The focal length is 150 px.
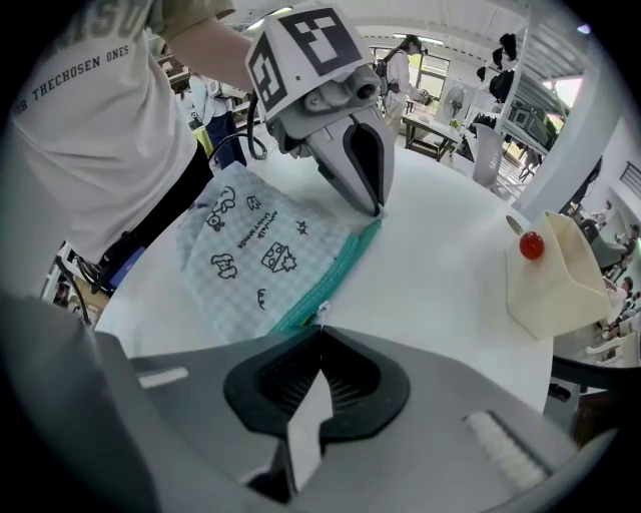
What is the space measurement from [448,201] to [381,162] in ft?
0.463

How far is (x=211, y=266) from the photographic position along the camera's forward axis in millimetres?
105

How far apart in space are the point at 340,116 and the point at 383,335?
0.191 meters

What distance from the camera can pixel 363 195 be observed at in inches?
5.62

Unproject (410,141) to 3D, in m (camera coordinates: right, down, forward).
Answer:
(1.003, -1.296, 1.386)

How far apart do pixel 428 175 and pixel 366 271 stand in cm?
23.8

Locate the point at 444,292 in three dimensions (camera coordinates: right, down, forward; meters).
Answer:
(0.112, 0.037, 0.116)

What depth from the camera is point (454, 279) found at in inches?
4.82

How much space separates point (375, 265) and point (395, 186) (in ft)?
0.457

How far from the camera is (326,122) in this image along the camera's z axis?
0.109 meters

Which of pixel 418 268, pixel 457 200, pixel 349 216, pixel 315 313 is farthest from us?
pixel 457 200

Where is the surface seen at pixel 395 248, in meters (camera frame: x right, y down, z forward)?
(0.071, -0.003, 0.142)

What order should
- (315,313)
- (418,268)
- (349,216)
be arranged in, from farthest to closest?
(349,216)
(418,268)
(315,313)

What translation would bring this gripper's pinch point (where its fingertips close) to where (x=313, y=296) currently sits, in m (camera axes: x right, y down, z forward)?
(-0.001, -0.021, 0.001)

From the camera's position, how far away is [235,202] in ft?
0.400

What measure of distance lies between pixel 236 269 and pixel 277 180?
0.153m

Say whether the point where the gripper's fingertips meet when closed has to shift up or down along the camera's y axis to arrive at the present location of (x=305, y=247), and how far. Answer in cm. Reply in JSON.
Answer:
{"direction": "up", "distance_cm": 5.7}

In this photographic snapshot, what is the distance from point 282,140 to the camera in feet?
0.417

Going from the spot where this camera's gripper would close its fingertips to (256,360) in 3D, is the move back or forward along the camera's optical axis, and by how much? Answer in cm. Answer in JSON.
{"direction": "back", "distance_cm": 5.5}

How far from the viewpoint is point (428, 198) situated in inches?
7.38

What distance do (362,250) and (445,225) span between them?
12.9 centimetres

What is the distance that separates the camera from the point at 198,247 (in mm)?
103

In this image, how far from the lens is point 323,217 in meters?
0.164

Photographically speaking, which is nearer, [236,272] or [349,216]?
[236,272]

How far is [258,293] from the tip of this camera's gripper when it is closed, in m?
0.049

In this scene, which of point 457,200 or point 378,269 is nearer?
point 378,269

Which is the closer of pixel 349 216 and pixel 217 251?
pixel 217 251
